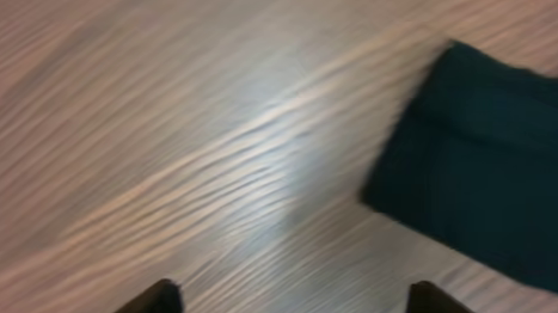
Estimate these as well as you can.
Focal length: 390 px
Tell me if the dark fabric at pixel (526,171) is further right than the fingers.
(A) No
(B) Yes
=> B
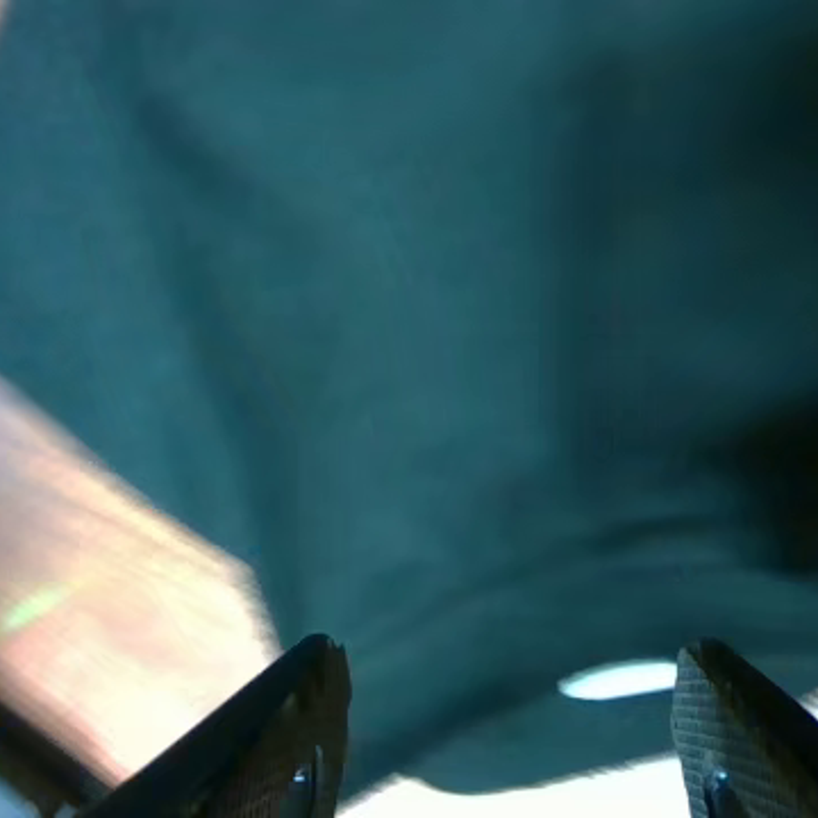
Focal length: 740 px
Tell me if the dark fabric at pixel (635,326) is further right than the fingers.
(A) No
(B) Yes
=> B
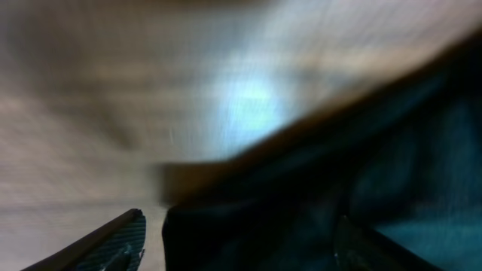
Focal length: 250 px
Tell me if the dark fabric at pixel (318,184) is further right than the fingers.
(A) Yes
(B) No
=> A
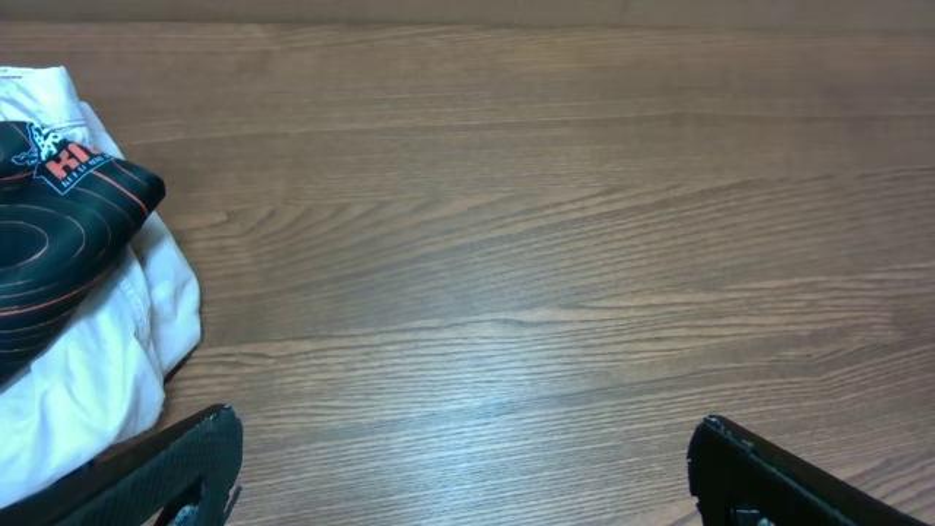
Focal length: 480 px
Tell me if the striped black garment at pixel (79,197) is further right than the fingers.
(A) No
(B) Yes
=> A
